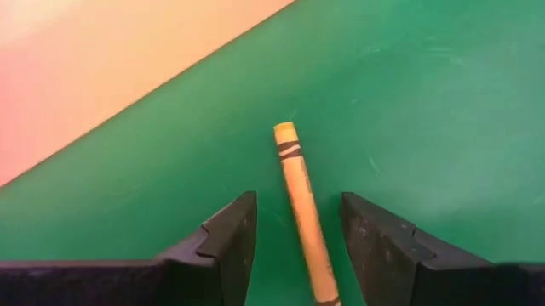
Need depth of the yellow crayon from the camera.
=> 4 inches
